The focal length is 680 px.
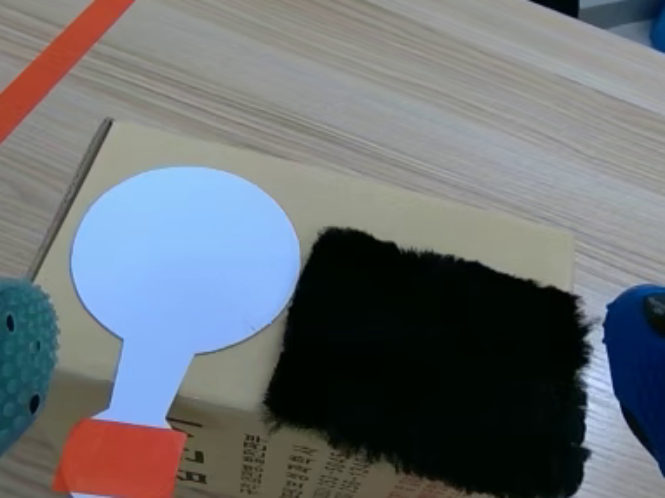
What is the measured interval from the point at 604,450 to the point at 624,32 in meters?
1.753

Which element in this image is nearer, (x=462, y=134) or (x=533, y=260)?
(x=533, y=260)

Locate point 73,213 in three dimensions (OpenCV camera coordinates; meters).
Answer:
(-0.083, -0.011, 0.228)

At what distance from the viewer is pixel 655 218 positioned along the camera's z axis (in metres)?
0.404

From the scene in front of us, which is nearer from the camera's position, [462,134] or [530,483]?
[530,483]

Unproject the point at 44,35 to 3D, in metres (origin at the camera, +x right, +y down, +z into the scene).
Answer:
(-0.166, -0.123, 0.418)

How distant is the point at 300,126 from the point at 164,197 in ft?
0.599

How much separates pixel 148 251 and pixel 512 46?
1.132 feet

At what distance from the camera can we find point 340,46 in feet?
1.473

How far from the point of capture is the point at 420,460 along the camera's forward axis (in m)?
0.189

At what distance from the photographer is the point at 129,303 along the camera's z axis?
0.211m

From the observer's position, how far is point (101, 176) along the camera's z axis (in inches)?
9.32

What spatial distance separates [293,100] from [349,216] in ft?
0.639

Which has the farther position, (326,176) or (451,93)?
(451,93)

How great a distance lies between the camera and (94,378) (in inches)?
7.81

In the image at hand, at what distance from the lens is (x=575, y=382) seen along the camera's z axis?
20.2 cm

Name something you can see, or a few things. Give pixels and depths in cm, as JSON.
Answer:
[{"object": "paddle", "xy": [183, 260], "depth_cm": 22.1}]

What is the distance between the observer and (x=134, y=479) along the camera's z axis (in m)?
0.181
